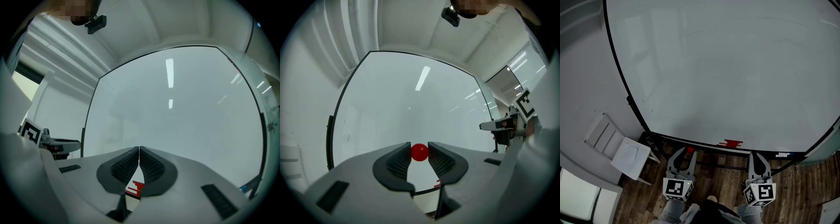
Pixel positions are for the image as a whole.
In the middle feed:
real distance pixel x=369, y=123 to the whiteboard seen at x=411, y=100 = 21.0 cm
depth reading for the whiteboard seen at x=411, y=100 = 31.2 cm
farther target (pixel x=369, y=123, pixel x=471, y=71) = Pixel x=471, y=71
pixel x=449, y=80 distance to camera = 45.1 cm
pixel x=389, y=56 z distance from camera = 39.7 cm
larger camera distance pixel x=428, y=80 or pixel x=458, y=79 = Pixel x=458, y=79
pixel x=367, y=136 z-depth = 21.3 cm
